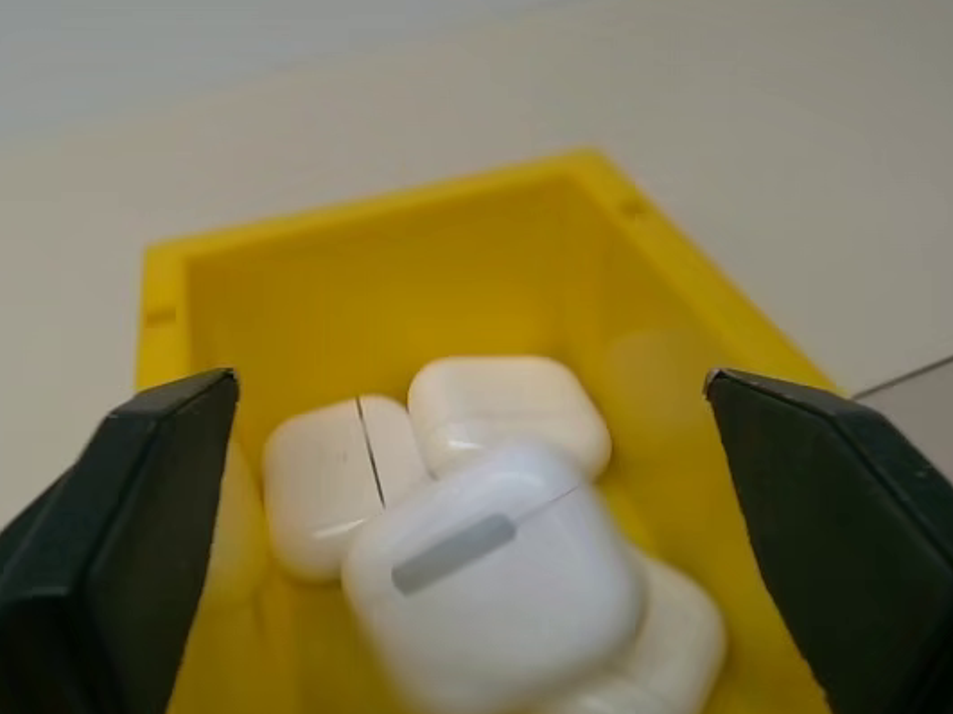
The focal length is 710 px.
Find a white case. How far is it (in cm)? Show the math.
Pixel: (496, 585)
Edges: (380, 654), (611, 518)
Span in pixels = sqrt((611 - 380)**2 + (654 - 518)**2) = 268 px
Actual span ~ 5.5 cm
Depth = focal length * actual span / span in pixels = 710 * 5.5 / 268 = 14.6 cm
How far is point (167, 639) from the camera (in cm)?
7.2
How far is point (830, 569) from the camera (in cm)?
7.4
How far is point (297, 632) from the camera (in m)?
0.175
